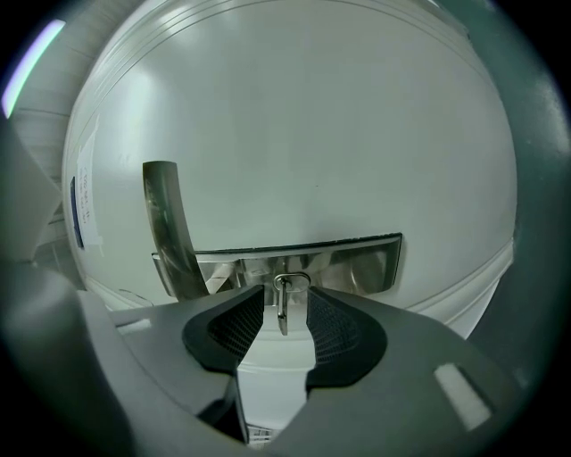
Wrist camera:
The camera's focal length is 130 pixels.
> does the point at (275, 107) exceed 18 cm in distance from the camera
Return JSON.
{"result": false}
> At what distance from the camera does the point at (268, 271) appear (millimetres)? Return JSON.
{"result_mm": 139}
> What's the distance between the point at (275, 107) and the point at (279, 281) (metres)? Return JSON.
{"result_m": 0.173}
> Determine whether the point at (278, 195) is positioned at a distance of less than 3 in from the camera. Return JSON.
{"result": false}
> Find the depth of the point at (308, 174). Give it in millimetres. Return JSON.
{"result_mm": 114}
